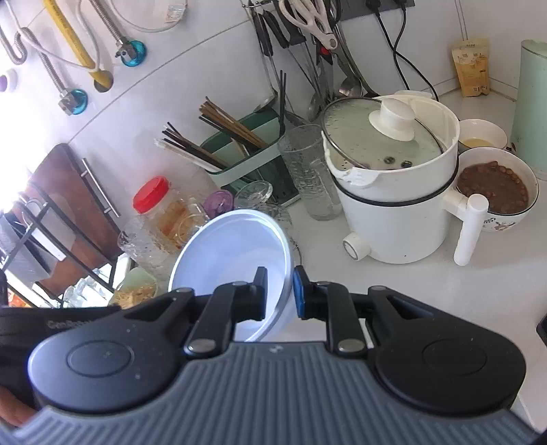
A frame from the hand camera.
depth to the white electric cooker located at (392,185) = 22 centimeters
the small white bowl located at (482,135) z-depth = 34 centimeters
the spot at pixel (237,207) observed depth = 36 centimeters
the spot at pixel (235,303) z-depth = 8 centimeters
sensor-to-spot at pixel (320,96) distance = 44 centimeters
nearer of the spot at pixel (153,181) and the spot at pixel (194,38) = the spot at pixel (194,38)
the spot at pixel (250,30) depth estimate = 39 centimeters
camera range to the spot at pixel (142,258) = 42 centimeters
